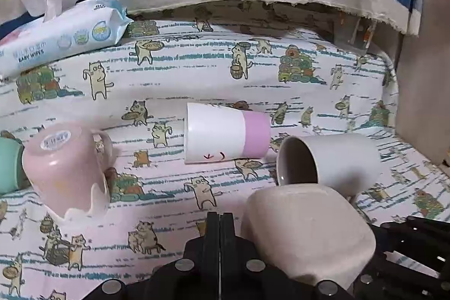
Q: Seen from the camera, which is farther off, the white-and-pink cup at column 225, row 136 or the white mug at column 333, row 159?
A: I'd go with the white-and-pink cup.
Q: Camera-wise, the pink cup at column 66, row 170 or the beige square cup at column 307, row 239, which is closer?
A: It looks like the beige square cup is nearer.
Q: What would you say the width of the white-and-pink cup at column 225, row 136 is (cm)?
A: That'd be about 6.7 cm.
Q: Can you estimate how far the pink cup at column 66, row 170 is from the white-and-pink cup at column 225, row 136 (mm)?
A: Estimated: 178 mm.
